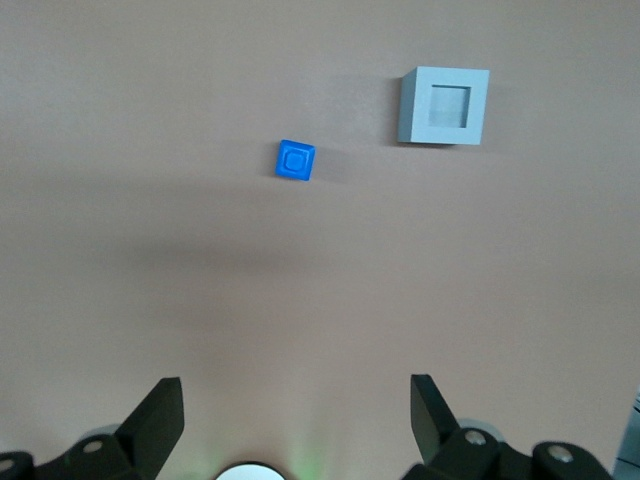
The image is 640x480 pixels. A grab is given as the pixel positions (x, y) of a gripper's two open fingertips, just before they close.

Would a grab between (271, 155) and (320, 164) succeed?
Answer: Yes

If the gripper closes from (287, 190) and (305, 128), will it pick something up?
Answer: Yes

